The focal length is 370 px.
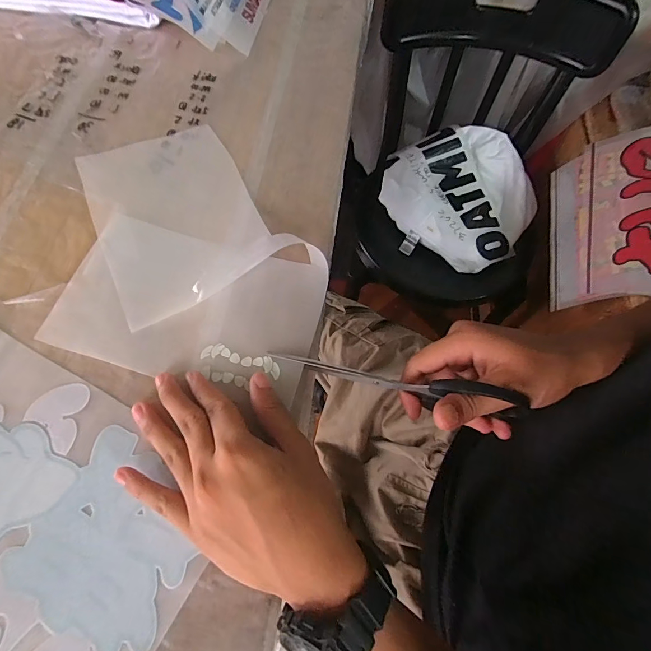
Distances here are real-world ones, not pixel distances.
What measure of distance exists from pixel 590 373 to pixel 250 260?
0.267 m

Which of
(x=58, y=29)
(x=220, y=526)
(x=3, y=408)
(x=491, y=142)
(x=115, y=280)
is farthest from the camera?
(x=491, y=142)

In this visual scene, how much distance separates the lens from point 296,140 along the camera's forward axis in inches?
14.65

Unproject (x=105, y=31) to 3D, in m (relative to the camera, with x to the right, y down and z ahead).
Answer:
(-0.249, -0.331, 0.422)

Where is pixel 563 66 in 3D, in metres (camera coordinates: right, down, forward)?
(0.430, -0.467, 0.676)

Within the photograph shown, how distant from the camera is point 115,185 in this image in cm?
34.3

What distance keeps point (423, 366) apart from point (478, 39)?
2.309 ft

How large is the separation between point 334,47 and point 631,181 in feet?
1.750

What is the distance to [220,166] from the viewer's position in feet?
1.190

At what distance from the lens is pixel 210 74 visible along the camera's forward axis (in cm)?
41.1

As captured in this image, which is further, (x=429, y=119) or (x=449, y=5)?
(x=429, y=119)

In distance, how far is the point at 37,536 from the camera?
23.7cm

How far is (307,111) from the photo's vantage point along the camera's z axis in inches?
15.28

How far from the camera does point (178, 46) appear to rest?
430mm

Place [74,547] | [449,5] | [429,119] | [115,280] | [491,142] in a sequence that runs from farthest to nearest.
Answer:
[429,119]
[491,142]
[449,5]
[115,280]
[74,547]

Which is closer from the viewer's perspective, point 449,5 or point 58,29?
point 58,29

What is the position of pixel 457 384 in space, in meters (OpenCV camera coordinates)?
(0.088, 0.039, 0.248)

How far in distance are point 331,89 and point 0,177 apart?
0.335 metres

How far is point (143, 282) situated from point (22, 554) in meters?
0.197

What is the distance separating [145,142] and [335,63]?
0.227m

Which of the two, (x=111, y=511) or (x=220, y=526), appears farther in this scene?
(x=111, y=511)

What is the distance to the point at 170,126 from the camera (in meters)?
0.383

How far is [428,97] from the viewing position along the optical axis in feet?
2.598
